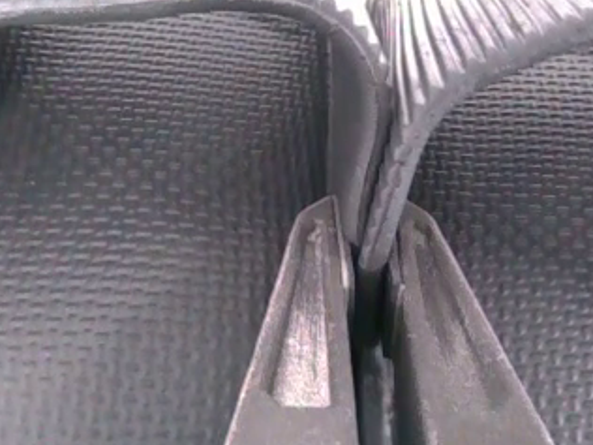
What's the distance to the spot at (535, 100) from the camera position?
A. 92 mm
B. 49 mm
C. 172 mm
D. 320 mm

C

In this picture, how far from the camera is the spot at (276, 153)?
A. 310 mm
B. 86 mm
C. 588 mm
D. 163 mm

D

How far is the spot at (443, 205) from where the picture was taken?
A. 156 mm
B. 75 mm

A

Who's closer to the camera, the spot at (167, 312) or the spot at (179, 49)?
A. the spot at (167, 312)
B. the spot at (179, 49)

A

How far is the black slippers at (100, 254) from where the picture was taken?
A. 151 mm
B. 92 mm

A

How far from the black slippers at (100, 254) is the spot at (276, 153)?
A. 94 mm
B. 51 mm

B

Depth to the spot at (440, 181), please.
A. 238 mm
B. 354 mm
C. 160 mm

C

